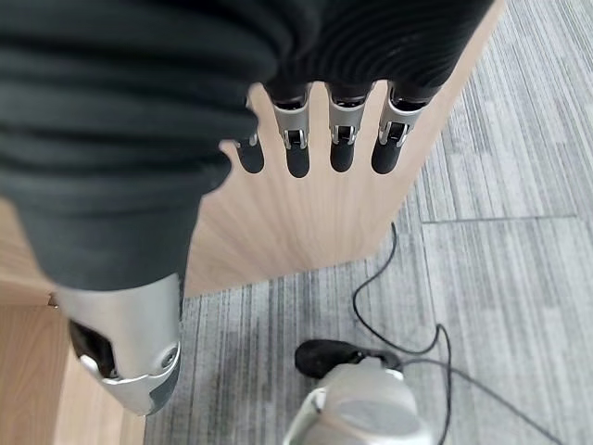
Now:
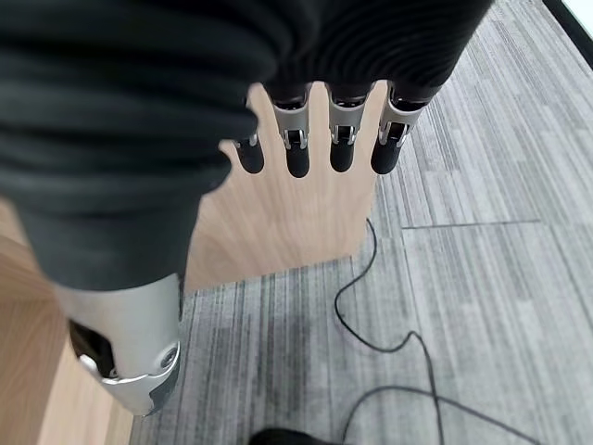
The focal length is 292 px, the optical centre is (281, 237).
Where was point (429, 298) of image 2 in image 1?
[449, 302]
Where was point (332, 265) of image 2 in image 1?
[344, 265]
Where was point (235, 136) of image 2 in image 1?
on the gripper
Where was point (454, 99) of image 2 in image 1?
[488, 61]
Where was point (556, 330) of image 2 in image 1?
[581, 338]
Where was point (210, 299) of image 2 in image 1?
[216, 300]
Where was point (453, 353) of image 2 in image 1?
[471, 362]
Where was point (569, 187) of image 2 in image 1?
out of view
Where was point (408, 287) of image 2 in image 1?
[426, 290]
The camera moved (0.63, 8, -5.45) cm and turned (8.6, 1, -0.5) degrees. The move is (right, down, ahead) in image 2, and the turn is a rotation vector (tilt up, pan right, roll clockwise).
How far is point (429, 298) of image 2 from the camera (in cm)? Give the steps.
Same point in image 1: (449, 302)
Lens distortion: small
Without the rotation = (449, 302) rotated by (-8.6, -1, 0.5) degrees = (449, 351)
Parallax in y = 351 - 298 = 53 px
Pixels from centre = 351 - 237 = 114 px
Depth = (focal length * move down - pixels from centre * move ahead) / parallax = (292 * 8 - 114 * (-5.45)) / 53 = (2336 - (-621.3)) / 53 = 2957.3 / 53 = 55.8 cm
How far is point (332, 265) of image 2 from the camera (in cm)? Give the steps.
Same point in image 1: (344, 265)
Lens distortion: small
Without the rotation = (344, 265) rotated by (-8.6, -1, 0.5) degrees = (340, 311)
Parallax in y = 311 - 265 = 46 px
Pixels from centre = 311 - 237 = 74 px
Depth = (focal length * move down - pixels from centre * move ahead) / parallax = (292 * 8 - 74 * (-5.45)) / 46 = (2336 - (-403.3)) / 46 = 2739.3 / 46 = 59.6 cm
